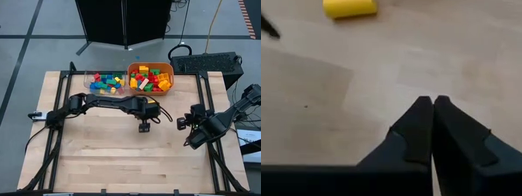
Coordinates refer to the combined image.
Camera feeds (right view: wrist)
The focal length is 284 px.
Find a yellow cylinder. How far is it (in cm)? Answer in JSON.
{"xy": [350, 4], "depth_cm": 34.6}
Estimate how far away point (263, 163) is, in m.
0.31
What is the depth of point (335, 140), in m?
0.31
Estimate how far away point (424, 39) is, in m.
0.34
